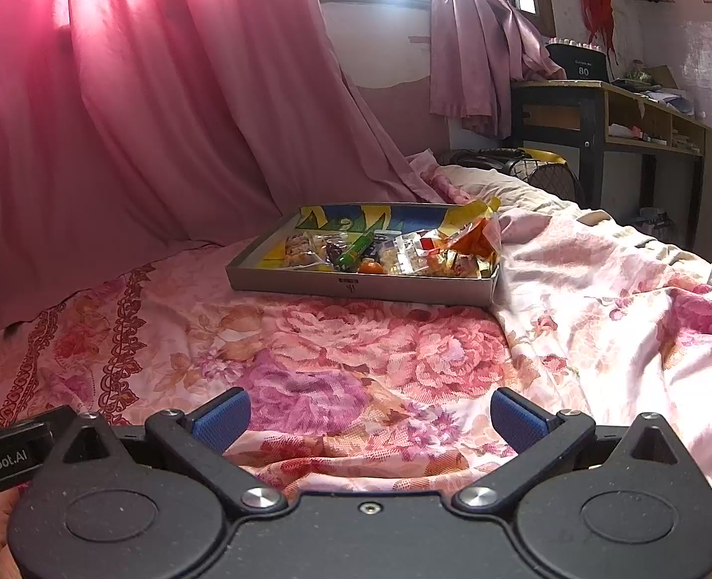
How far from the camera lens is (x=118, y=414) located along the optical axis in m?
0.287

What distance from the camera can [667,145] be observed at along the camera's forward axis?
2.867 feet

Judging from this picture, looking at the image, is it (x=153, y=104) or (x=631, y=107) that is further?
(x=631, y=107)

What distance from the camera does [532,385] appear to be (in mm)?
278

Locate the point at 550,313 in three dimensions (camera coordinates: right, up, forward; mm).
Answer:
(213, -25, 367)

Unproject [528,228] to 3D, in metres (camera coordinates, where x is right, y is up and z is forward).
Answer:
(0.258, 0.094, 0.511)

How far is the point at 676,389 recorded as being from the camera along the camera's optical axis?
236mm

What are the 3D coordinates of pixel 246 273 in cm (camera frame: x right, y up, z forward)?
(-14.7, 2.2, 48.3)

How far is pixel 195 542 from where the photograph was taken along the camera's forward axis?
4.2 cm

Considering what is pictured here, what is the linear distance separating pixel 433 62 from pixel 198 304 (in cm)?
86.6

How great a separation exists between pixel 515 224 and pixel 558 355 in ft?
0.889

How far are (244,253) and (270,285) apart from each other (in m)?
0.095

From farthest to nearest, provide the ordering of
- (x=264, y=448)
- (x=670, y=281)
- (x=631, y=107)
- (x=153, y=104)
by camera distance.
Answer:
(x=631, y=107)
(x=153, y=104)
(x=670, y=281)
(x=264, y=448)

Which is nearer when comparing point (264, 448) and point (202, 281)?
point (264, 448)

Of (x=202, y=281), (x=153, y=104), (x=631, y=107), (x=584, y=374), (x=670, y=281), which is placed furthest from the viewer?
(x=631, y=107)

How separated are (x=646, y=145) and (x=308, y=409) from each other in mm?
1201

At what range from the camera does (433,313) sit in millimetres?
407

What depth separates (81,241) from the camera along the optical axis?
0.612 meters

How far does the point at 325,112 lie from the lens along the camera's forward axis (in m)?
0.751

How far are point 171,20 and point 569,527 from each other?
93.5 cm

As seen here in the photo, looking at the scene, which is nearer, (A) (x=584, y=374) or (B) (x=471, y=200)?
(A) (x=584, y=374)

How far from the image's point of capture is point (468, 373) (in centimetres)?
31.9

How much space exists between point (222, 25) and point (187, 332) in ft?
2.013
